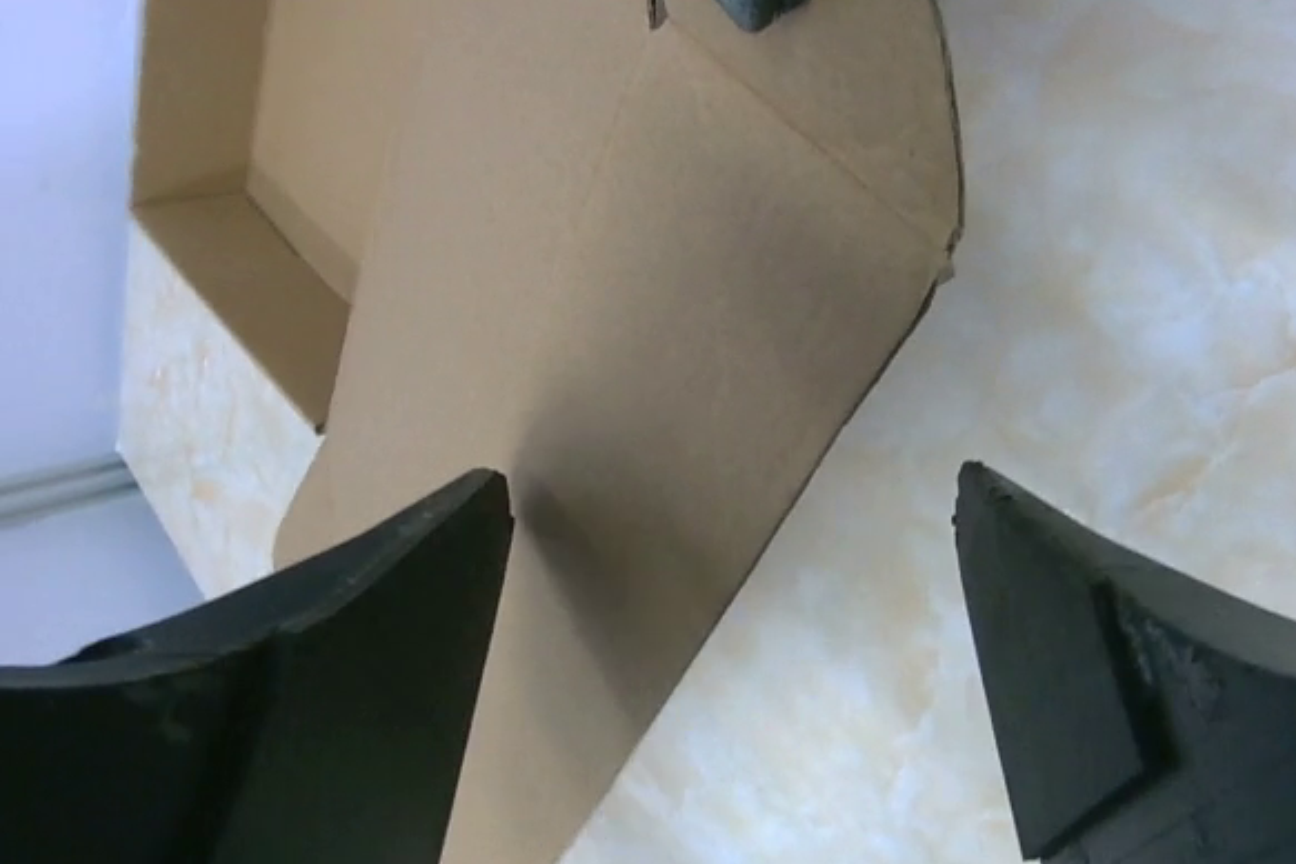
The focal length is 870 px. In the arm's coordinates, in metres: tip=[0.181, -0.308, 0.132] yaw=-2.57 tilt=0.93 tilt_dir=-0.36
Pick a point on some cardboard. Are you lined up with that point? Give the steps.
Cardboard: pixel (634, 252)
Spot straight below the gripper: (728, 488)
Gap right in the image ≈ 0.002 m
Gap up in the image ≈ 0.042 m
Image right, in the arm's axes = (cos(yaw), sin(yaw)) = (cos(-2.57), sin(-2.57)) = (-0.841, -0.541)
Image up, in the arm's axes = (-sin(yaw), cos(yaw)) = (0.541, -0.841)
Move = gap right · image right + gap up · image up = 0.002 · (-0.841, -0.541) + 0.042 · (0.541, -0.841) = (0.021, -0.036) m
Target = tip + move = (0.181, -0.308) + (0.021, -0.036) = (0.202, -0.344) m
Distance to move = √(0.021² + (-0.036)²) = 0.042 m
Lined up (within 0.02 m)? 0.042 ≥ 0.02, so no
